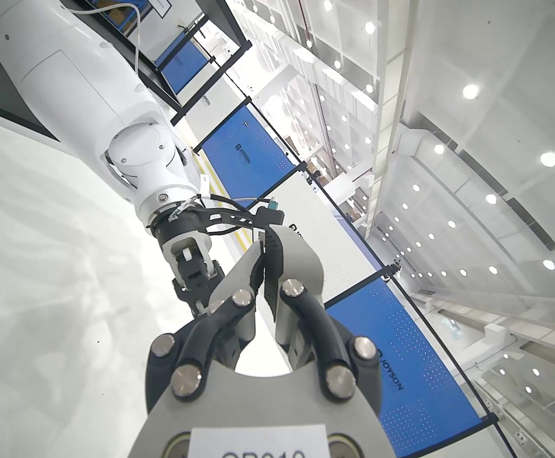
distance from camera to the surface at [419, 109], in feet?
12.0
Looking at this photo, what's the depth of the surface at [120, 433], in feet?
0.7
Checking: how far is the surface at [388, 111] from my camera right now, in feet?
12.0
How far is the surface at [120, 433] from the surface at [211, 46], in feet?
15.9
quick check: the surface at [289, 67] or the surface at [185, 9] closer to cam?
surface at [185, 9]
Identify whichever of the surface at [211, 46] and the surface at [202, 340] lies farther from the camera.
surface at [211, 46]
Roughly how far is the surface at [185, 9] from the surface at [388, 111] in the actual scene, in feet?
11.5
